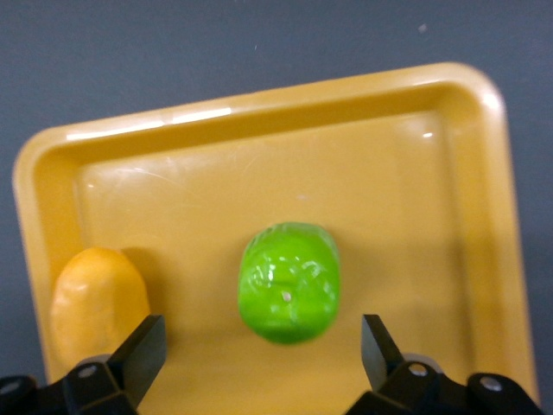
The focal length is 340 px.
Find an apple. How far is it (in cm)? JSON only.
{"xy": [288, 282], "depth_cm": 18.6}
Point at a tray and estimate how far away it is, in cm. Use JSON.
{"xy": [415, 191], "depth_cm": 24.6}
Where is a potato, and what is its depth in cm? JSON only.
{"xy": [98, 298], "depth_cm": 20.8}
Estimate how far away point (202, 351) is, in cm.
26.1
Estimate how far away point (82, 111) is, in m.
0.257
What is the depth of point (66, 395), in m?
0.098
